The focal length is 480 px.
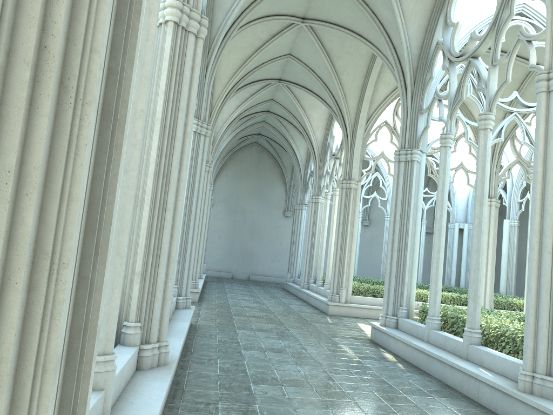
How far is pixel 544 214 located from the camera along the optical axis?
5.48m

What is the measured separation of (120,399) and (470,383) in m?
4.64

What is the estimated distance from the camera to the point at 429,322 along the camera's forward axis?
8.28 m

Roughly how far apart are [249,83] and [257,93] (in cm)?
183

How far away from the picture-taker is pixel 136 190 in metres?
4.84

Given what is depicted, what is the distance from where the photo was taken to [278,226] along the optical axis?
2720cm

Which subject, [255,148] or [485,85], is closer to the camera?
[485,85]

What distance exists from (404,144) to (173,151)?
21.6 ft

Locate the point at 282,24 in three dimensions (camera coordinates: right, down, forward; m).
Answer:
(0.17, -4.91, 12.85)

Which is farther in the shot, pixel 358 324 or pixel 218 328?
pixel 358 324

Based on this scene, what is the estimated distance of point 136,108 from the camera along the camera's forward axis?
3373 millimetres

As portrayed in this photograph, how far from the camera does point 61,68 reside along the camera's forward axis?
1.19 metres

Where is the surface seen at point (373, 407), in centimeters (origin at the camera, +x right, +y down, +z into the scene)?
(110, 225, 540)

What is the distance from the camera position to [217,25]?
31.5 ft

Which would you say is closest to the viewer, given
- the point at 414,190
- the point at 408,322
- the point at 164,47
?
the point at 164,47

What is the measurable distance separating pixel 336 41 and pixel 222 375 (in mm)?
10101

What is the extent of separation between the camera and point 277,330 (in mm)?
10133

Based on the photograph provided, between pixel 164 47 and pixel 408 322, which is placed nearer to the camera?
pixel 164 47

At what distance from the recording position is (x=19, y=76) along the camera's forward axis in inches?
43.5

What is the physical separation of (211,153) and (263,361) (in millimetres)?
12763

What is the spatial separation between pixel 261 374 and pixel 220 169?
2136 cm

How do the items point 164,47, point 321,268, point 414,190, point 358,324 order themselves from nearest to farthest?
point 164,47 < point 414,190 < point 358,324 < point 321,268

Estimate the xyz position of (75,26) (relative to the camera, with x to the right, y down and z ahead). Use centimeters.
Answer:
(-50, -45, 120)
